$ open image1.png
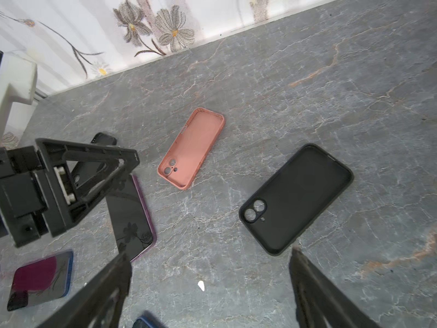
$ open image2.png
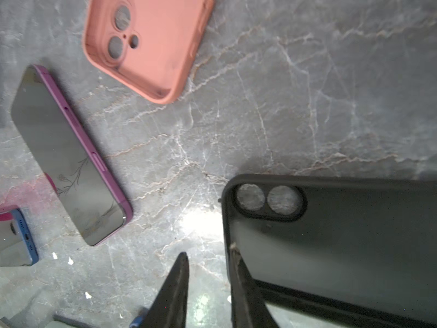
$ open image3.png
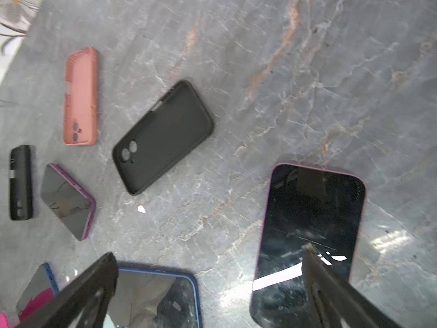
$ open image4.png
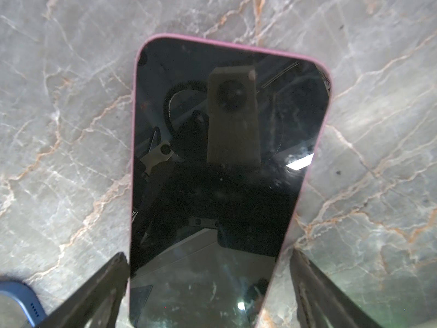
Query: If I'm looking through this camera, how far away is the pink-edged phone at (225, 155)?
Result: 0.079 m.
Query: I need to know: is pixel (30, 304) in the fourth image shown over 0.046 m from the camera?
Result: Yes.
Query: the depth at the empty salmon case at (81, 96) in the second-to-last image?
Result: 0.299 m.
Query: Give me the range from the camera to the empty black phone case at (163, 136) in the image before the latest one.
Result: 0.233 m.
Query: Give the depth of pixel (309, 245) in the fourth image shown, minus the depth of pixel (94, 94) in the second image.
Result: -0.040 m.
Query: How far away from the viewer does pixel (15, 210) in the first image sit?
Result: 0.122 m.
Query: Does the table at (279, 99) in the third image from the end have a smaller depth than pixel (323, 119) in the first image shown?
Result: Yes.
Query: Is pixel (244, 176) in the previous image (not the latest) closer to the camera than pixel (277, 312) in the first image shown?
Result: Yes.
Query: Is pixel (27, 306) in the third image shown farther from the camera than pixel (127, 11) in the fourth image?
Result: Yes.
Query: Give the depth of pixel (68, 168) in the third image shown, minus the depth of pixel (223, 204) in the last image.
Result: 0.233 m.
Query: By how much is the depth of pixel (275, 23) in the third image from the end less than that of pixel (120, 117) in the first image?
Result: 0.363 m.
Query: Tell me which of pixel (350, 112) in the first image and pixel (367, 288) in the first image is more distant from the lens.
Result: Pixel (350, 112) in the first image.
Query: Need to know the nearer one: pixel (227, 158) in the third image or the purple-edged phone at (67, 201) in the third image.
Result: Pixel (227, 158) in the third image.
